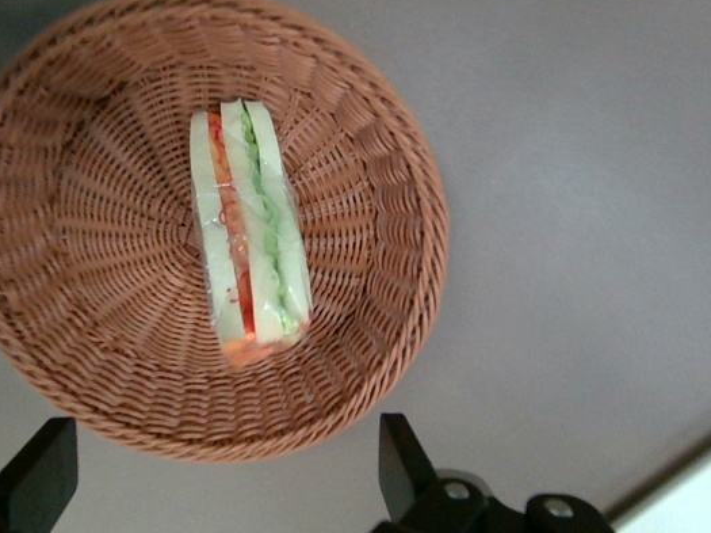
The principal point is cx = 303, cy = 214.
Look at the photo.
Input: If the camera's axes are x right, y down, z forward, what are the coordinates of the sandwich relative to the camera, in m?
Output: -0.029, 0.011, 0.269
